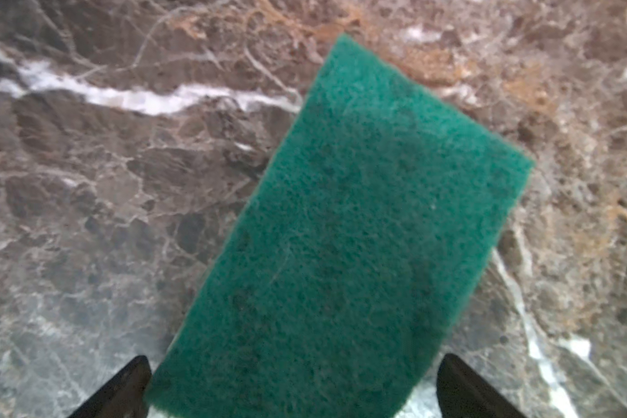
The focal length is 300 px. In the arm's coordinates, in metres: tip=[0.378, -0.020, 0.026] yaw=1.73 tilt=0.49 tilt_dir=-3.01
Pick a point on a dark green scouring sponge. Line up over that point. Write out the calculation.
Dark green scouring sponge: pixel (347, 269)
Where the gripper would land: (288, 357)
Error right in the picture ≈ 0.021 m
Error up in the picture ≈ 0.028 m
Picture right, in the arm's axes = (cos(yaw), sin(yaw)) = (cos(1.73), sin(1.73)) = (-0.159, 0.987)
Picture up, in the arm's axes = (-sin(yaw), cos(yaw)) = (-0.987, -0.159)
Move = error right × picture right + error up × picture up = 0.021 × (-0.159, 0.987) + 0.028 × (-0.987, -0.159) = (-0.031, 0.016) m
Target = tip + move = (0.378, -0.020) + (-0.031, 0.016) = (0.347, -0.004) m
Length of the move = √((-0.031)² + 0.016²) = 0.035 m
Lined up before moving (within 0.02 m)? 0.035 ≥ 0.02, so no
